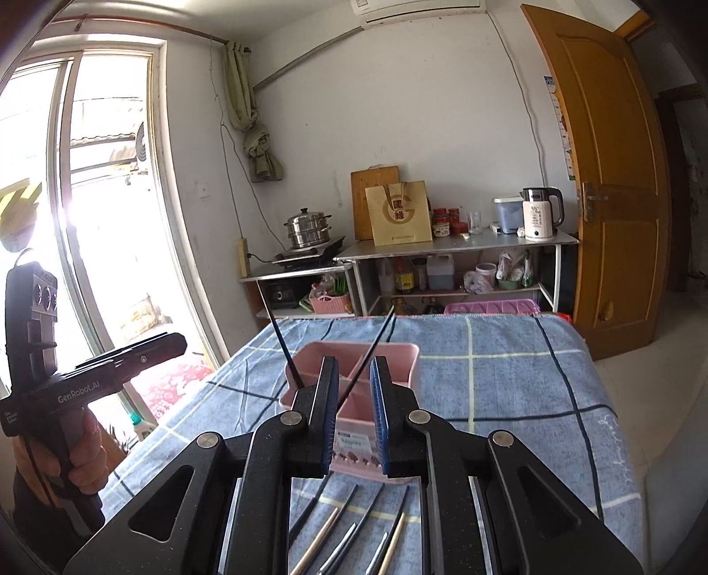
Input: Find a pink divided utensil holder. Give the pixel, then the depth in inches.
Output: 400,354, 11.8 inches
Input: Depth reading at point 549,244 (inches)? Number only.
Output: 36.5
Input: Point to any table stand metal shelves.
Output: 442,247
